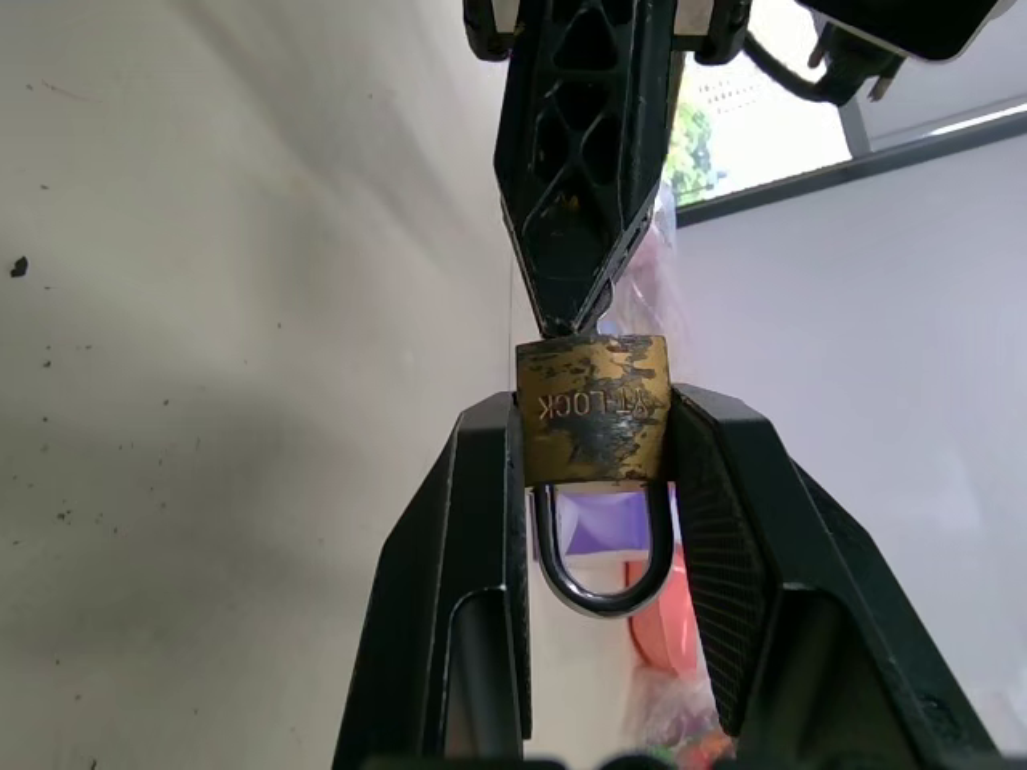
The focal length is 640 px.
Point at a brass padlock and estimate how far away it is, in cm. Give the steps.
Position in the image: (591, 413)
Edges: (592, 335), (598, 614)
Size in pixels = sqrt((598 - 592)**2 + (614 - 335)**2) = 279 px
Physical size ~ 4.5 cm
Depth = focal length * physical size / size in pixels = 640 * 4.5 / 279 = 10.3 cm
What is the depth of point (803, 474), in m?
0.073
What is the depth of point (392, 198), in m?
0.269
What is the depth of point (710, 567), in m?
0.076
